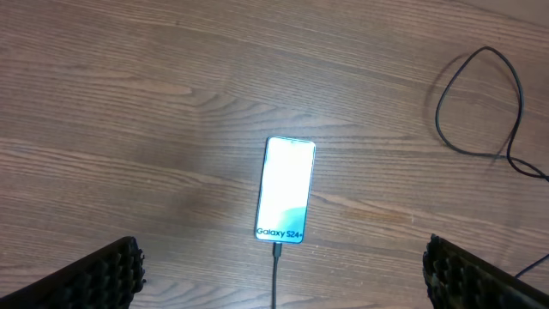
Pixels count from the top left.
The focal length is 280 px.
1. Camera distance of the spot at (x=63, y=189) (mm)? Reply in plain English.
It's roughly 385mm from the lens.
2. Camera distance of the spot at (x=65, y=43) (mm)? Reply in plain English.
It's roughly 390mm from the lens.
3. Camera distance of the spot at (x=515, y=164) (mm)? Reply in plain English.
It's roughly 502mm from the lens.
